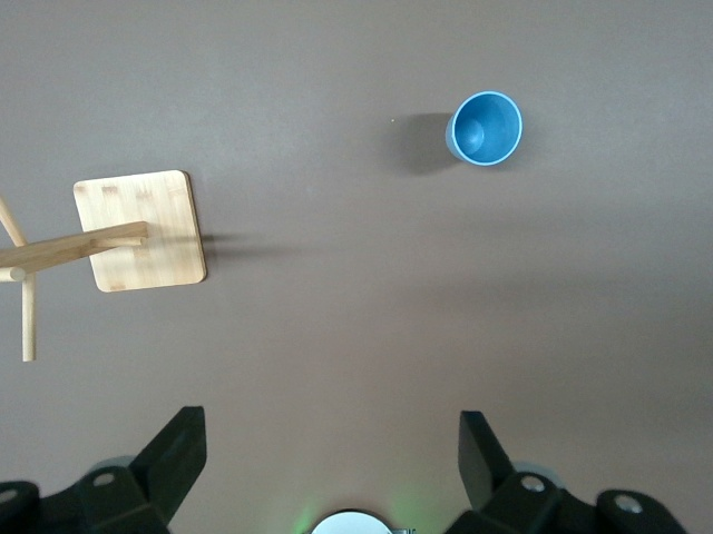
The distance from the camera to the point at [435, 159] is 23 in.
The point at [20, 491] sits 4 in from the camera.
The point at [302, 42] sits 22 in from the camera.
